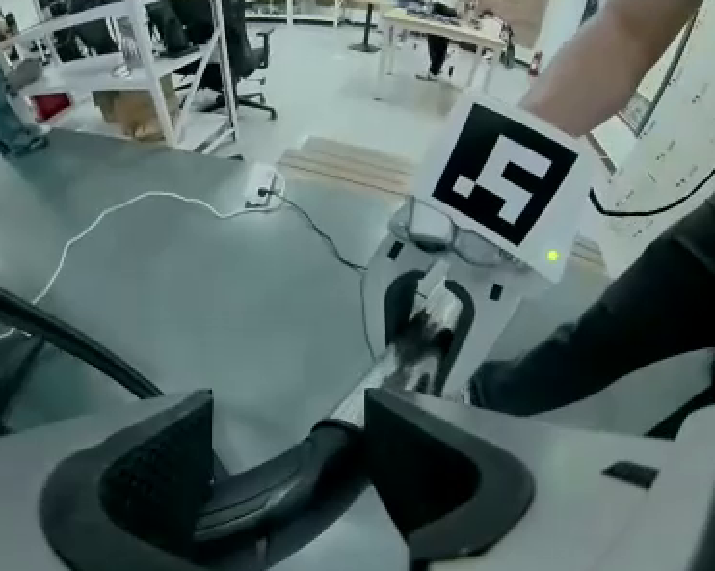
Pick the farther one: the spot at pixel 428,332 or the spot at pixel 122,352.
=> the spot at pixel 122,352
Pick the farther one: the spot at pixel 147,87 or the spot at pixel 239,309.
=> the spot at pixel 147,87
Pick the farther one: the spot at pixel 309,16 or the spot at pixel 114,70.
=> the spot at pixel 309,16
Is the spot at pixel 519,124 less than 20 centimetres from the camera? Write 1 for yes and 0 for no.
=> 1
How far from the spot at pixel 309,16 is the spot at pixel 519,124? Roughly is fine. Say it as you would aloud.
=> six hundred forty-seven centimetres
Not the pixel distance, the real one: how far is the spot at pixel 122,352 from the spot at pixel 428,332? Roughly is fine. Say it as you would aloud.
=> eighty-five centimetres
